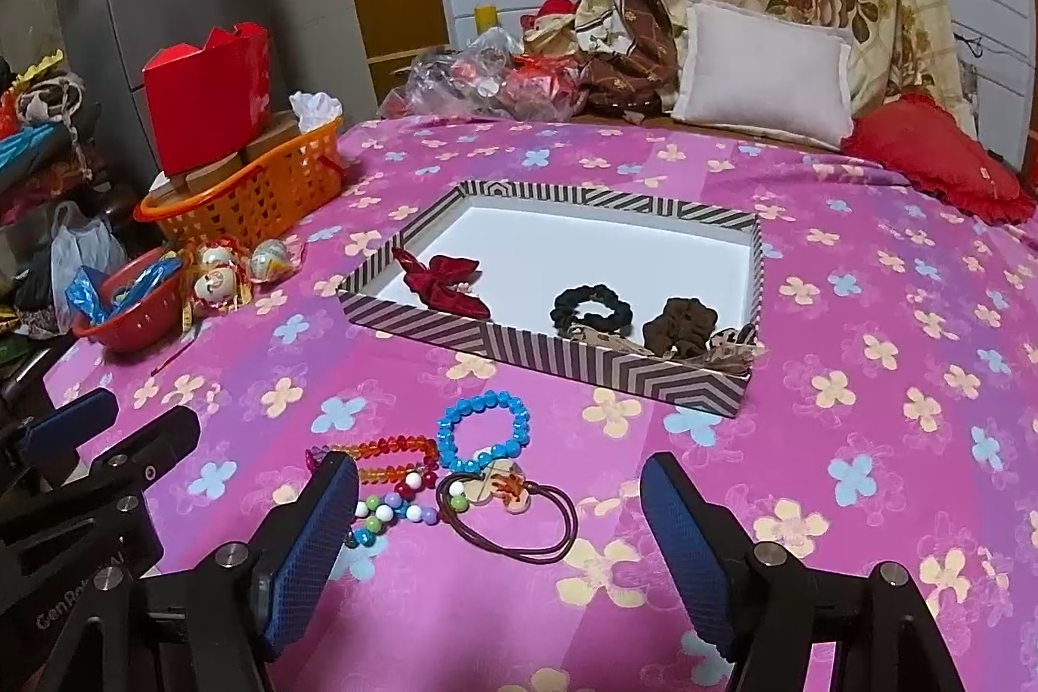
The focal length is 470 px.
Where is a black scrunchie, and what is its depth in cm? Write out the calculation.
Pixel: (565, 304)
Edges: (554, 308), (631, 308)
Apparent size = 631 - 554 = 77 px
True size ≈ 5.7 cm
Distance = focal length · true size / apparent size = 470 · 5.7 / 77 = 34.8 cm
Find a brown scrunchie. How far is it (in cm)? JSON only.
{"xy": [683, 331], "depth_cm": 28.2}
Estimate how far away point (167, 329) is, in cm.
44.3
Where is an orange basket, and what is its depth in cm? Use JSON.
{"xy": [288, 182], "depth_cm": 58.1}
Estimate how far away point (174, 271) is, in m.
0.42
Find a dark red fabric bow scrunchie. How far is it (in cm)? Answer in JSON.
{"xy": [431, 281], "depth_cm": 36.2}
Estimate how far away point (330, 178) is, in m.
0.64
